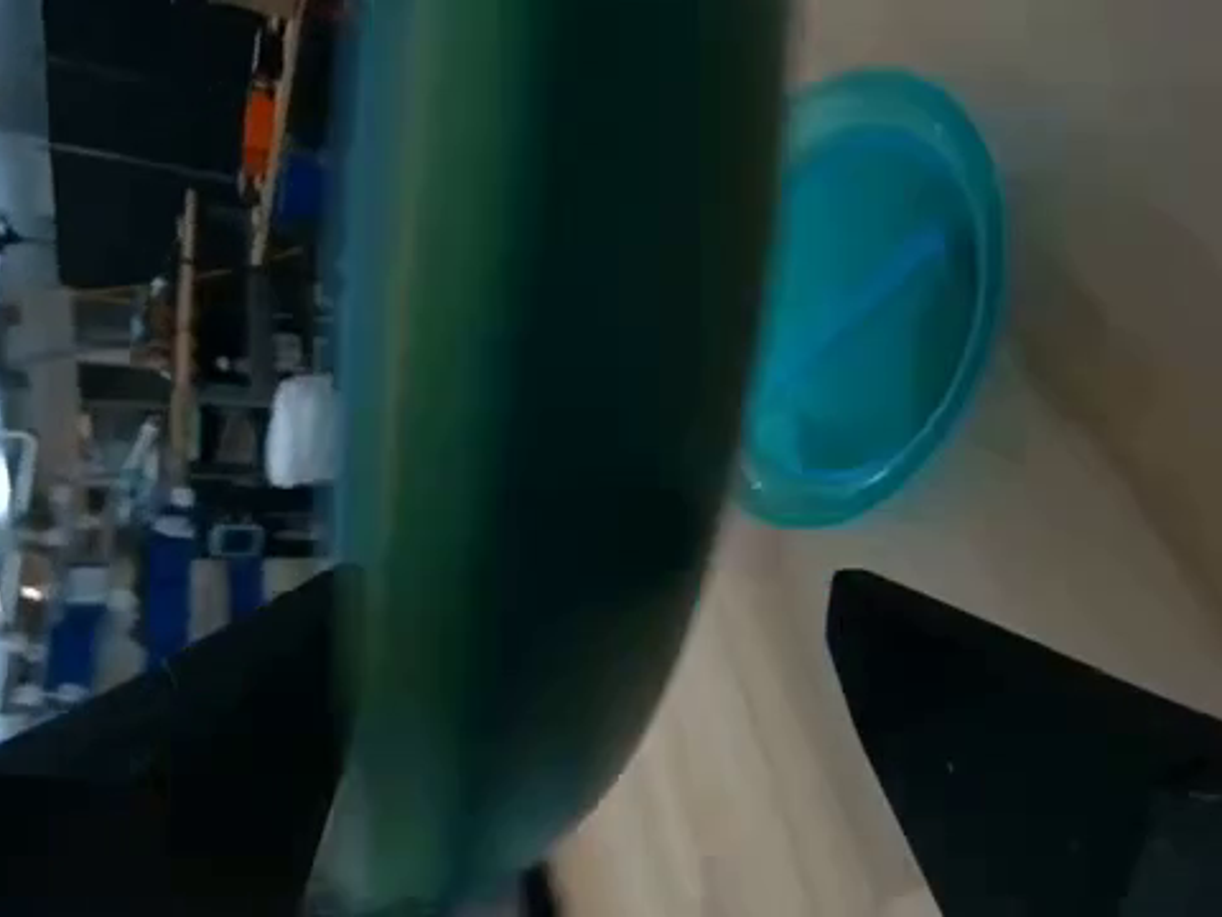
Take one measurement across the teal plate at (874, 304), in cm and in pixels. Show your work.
True span: about 14.0 cm
Edge pixels: (853, 517), (914, 76)
Span in the image = sqrt((914 - 853)^2 + (517 - 76)^2) = 445 px
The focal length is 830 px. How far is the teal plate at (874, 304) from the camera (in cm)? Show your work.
Distance = focal length * true span / span in the image = 830 * 14.0 / 445 = 26.1 cm
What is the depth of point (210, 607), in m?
3.136
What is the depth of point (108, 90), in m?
3.540
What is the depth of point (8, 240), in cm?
377.7
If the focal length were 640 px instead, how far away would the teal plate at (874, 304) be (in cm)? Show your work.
Distance = focal length * true span / span in the image = 640 * 14.0 / 445 = 20.1 cm
